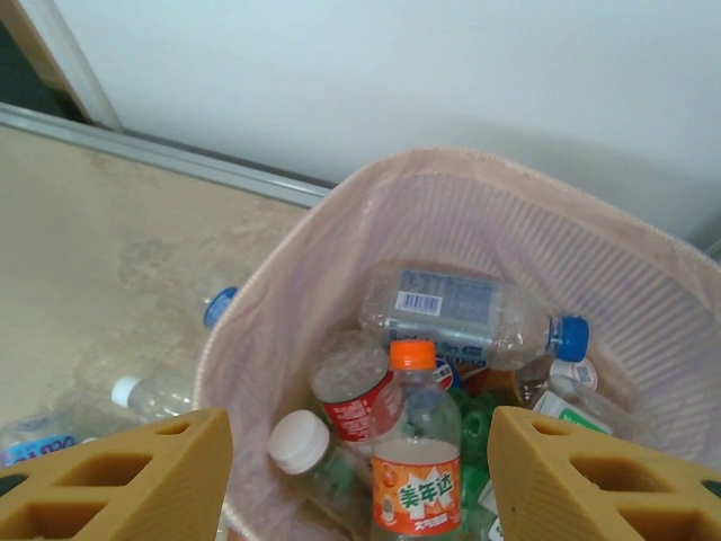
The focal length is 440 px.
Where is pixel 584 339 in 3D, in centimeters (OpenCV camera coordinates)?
(16.0, 5.1, 31.2)

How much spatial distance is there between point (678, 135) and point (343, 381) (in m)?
0.45

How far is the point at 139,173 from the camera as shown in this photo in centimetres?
66.0

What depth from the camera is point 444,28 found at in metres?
0.46

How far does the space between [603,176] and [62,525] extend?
61.2 cm

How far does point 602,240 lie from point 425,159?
0.12m

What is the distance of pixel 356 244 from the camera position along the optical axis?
298 mm

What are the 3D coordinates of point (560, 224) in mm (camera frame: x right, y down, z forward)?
(129, -27, 281)

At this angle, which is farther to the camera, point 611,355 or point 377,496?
point 611,355

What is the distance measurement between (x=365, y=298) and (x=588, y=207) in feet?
0.54

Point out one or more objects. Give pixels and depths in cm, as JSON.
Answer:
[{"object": "pale pink bin", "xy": [677, 316], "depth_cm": 26.3}, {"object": "orange-capped bottle", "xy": [417, 450], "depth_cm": 27.2}]

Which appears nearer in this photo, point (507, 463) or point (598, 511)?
point (598, 511)

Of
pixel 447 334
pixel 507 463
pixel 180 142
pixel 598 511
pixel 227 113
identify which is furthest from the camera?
pixel 180 142

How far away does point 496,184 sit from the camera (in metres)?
0.28

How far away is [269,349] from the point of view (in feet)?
0.86

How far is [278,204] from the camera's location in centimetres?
63.5

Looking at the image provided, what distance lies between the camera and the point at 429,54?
0.49 meters

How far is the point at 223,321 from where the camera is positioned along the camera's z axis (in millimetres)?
215
